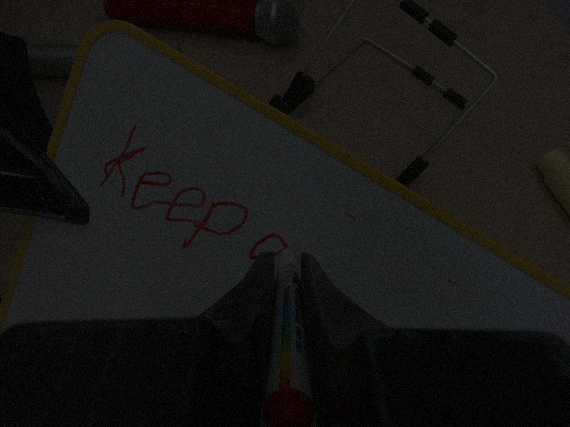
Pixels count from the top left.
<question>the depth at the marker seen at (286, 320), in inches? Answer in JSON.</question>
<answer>{"result_in": 4.1}</answer>
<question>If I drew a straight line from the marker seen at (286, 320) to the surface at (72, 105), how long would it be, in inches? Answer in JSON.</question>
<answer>{"result_in": 7.2}</answer>
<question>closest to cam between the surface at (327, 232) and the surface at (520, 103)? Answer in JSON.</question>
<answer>{"result": "surface at (327, 232)"}</answer>
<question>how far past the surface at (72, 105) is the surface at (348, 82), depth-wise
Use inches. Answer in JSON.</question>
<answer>{"result_in": 8.2}</answer>
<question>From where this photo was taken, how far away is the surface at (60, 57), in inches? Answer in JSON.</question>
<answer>{"result_in": 14.9}</answer>
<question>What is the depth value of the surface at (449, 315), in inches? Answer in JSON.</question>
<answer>{"result_in": 7.3}</answer>
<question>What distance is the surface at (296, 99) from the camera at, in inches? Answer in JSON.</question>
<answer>{"result_in": 14.9}</answer>
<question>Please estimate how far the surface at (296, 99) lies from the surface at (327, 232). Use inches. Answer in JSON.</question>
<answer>{"result_in": 9.2}</answer>
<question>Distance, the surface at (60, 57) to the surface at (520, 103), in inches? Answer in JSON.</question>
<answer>{"result_in": 20.4}</answer>
